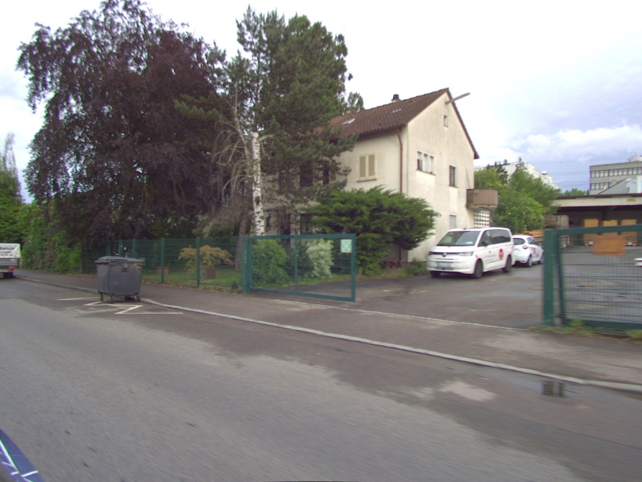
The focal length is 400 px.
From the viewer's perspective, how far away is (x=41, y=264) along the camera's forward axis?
2478cm

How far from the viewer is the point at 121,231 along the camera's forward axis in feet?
59.6

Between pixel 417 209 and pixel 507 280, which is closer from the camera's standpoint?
pixel 507 280

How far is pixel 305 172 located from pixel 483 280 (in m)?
9.87

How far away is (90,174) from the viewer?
17070mm

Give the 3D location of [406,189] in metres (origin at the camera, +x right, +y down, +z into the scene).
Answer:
(4.01, -2.33, 18.87)

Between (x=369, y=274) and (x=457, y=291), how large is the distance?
4.48 m

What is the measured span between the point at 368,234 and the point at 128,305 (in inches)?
320

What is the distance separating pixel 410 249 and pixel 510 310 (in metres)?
8.59

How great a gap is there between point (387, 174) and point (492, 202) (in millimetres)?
8368

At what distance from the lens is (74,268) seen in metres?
21.4

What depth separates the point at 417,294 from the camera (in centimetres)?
1121

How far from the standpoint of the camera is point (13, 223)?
34523mm

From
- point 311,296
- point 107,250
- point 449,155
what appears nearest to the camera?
point 311,296

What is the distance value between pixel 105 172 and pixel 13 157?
27034mm

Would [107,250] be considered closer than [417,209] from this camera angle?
No

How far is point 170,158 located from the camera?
1669 cm

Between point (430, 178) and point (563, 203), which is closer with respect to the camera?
point (430, 178)

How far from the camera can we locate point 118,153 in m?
19.7

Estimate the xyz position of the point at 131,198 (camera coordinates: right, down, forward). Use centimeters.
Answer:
(-858, -186, 1804)

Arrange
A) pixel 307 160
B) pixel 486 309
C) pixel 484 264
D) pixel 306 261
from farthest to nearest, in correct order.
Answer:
pixel 307 160 > pixel 484 264 > pixel 306 261 > pixel 486 309

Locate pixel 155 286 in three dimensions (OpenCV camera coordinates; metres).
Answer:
(-6.13, 1.66, 14.77)

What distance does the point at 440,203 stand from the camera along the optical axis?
850 inches
